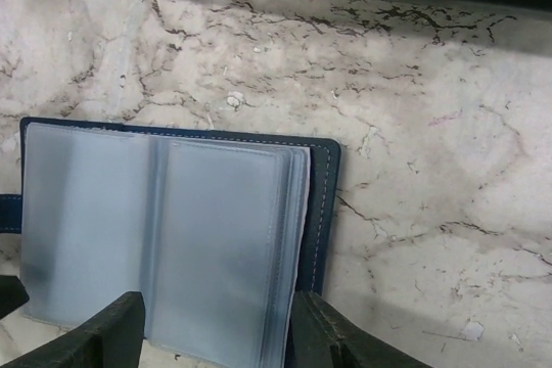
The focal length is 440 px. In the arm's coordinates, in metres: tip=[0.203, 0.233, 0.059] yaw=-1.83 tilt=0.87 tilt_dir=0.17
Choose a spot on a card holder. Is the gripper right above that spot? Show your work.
Card holder: at (222, 230)
Spot straight below the gripper: (260, 282)
Error right in the image ≈ -0.017 m
Error up in the image ≈ 0.021 m
Image right, in the arm's axes = (cos(yaw), sin(yaw)) = (cos(-1.83), sin(-1.83)) = (-0.256, -0.967)
Image up, in the arm's axes = (-sin(yaw), cos(yaw)) = (0.967, -0.256)
Move = error right * image right + error up * image up = -0.017 * (-0.256, -0.967) + 0.021 * (0.967, -0.256) = (0.025, 0.011) m
Target = tip + move = (0.203, 0.233) + (0.025, 0.011) = (0.228, 0.244) m
Distance to move = sqrt(0.025^2 + 0.011^2) = 0.027 m
Lined up (within 0.02 m)? 0.027 >= 0.02, so no
